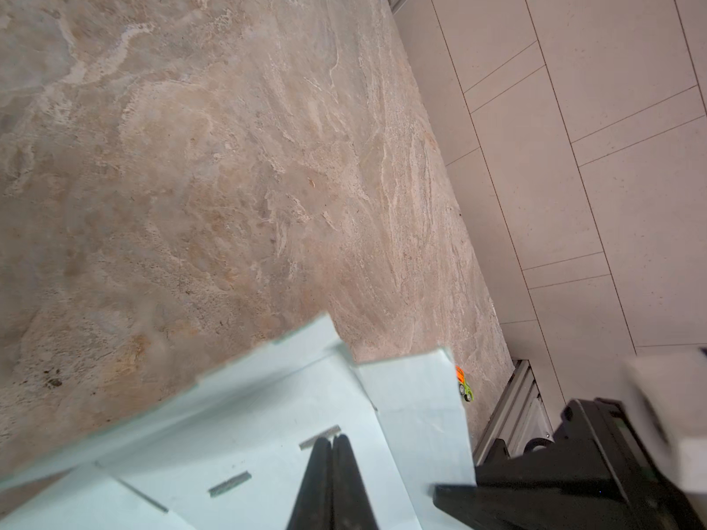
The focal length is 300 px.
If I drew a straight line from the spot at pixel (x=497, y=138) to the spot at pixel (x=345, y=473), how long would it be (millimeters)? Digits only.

631

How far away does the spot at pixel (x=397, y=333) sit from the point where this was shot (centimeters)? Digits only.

37.7

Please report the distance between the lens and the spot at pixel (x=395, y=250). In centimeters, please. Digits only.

41.0

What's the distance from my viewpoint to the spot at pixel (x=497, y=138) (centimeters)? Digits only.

58.1

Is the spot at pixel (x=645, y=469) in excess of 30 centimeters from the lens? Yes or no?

No

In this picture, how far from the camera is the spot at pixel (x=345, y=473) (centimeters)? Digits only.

7.2

